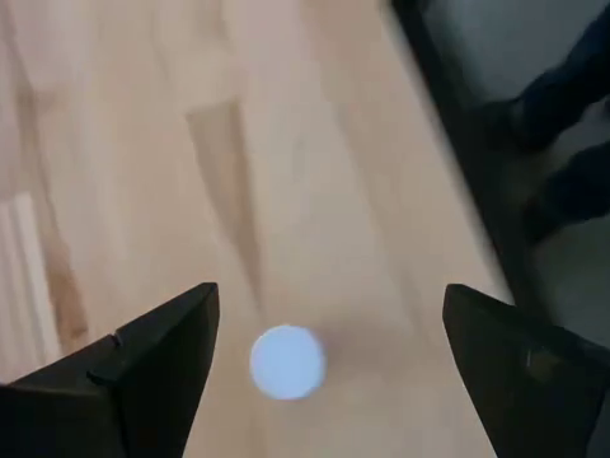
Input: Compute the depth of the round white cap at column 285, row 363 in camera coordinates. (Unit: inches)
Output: ~5.9 inches
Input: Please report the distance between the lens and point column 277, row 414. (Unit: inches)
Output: ~8.3 inches
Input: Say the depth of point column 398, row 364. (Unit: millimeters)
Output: ~217 millimeters
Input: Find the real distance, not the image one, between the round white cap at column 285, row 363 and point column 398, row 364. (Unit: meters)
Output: ~0.090 meters
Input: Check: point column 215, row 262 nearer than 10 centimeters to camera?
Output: No
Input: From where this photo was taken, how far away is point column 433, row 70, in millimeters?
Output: ~256 millimeters
